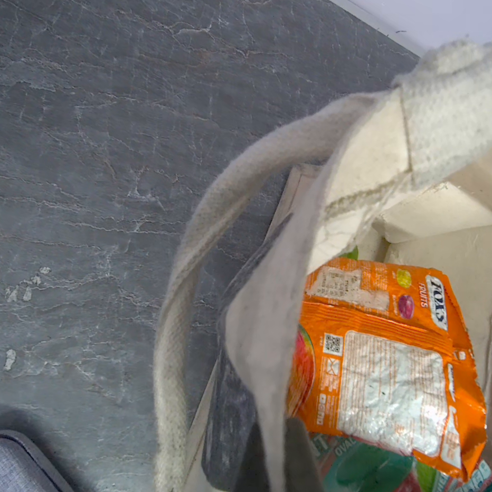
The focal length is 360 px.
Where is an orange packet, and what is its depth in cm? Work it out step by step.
Location: (385, 374)
Endpoints: (381, 447), (412, 266)
Span in the image = √((412 − 381)² + (447 − 266)²) = 184 px
Real span ≈ 11.2 cm
Depth = focal length × real span ÷ span in the image = 360 × 11.2 ÷ 184 = 21.9 cm
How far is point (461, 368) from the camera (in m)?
0.21
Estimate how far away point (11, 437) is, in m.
0.25
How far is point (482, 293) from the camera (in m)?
0.28
